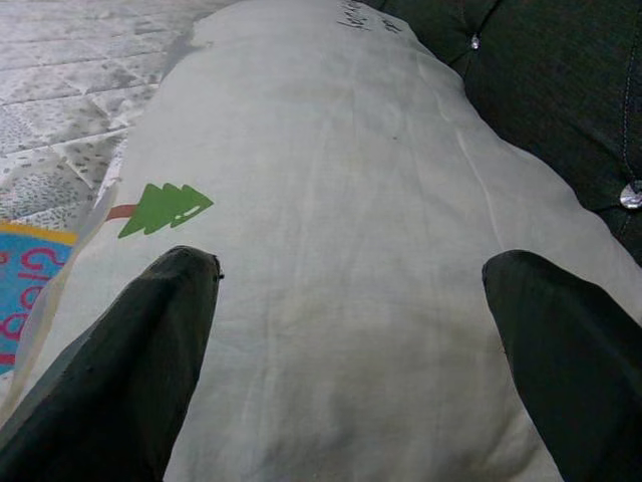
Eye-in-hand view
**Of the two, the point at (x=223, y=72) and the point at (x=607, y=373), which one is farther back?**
point at (x=223, y=72)

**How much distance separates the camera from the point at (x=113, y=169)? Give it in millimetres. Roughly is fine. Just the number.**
450

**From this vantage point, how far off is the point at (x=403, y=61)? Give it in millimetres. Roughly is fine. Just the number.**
317

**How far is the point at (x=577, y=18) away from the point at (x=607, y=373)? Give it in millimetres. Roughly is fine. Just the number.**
329

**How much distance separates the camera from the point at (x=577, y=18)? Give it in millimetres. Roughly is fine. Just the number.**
297

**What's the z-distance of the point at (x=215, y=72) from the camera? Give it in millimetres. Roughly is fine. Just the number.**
303

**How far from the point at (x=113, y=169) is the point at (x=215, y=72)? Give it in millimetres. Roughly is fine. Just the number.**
215

